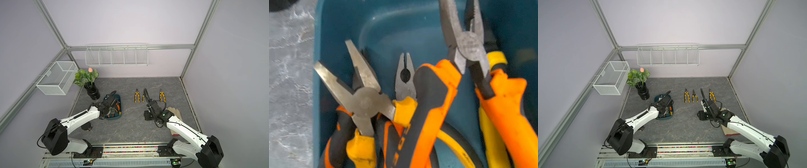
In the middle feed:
pixel (508,51) depth (from camera) ... 15.3 centimetres
pixel (388,4) camera distance ... 19.2 centimetres
depth at pixel (422,48) ... 19.1 centimetres
